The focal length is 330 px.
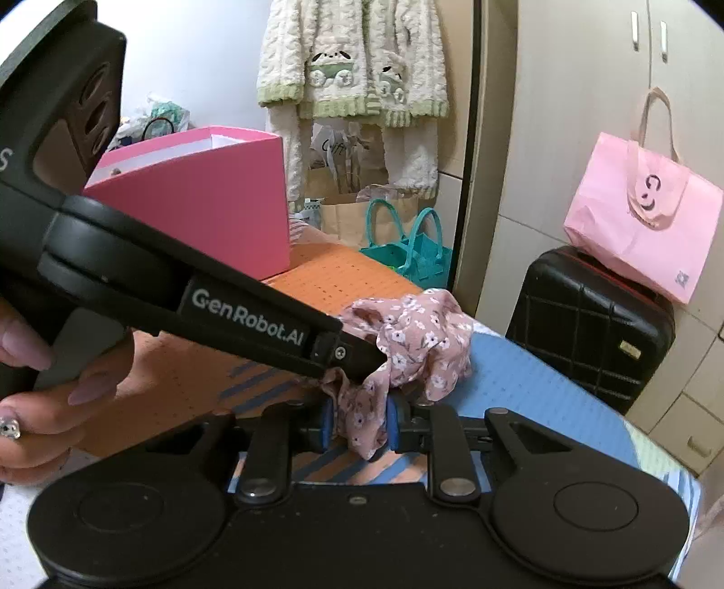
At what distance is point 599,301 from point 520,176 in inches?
15.91

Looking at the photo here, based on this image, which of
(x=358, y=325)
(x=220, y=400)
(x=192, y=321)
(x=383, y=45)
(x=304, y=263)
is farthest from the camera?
(x=383, y=45)

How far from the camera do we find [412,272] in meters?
0.96

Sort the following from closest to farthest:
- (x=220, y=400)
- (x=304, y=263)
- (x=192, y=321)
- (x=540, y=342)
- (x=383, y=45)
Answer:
1. (x=192, y=321)
2. (x=220, y=400)
3. (x=304, y=263)
4. (x=540, y=342)
5. (x=383, y=45)

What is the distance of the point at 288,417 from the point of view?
9.0 cm

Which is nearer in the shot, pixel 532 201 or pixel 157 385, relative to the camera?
pixel 157 385

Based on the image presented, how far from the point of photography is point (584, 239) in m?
0.55

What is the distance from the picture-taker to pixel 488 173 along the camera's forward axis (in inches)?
34.41

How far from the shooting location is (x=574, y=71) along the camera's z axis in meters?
0.49

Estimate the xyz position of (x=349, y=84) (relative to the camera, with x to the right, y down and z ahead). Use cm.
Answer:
(-1.5, -60.1, 73.6)

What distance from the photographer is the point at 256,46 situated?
1.04 meters

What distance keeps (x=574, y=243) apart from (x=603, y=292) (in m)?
0.13

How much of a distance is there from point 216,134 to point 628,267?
2.307ft

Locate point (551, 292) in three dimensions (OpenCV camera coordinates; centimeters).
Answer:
(38.9, -4.8, 59.1)

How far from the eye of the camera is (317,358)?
0.09m

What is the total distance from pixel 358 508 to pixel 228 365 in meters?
0.15

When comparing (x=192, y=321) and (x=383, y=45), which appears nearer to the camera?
(x=192, y=321)

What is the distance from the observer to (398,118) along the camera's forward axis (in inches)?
33.78

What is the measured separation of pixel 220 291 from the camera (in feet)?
0.23

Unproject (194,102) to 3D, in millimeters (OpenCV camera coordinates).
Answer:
(-654, -871, 1068)

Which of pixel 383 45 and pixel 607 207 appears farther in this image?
pixel 383 45

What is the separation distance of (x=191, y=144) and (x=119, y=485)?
0.39m

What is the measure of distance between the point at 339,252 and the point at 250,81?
4.330 feet
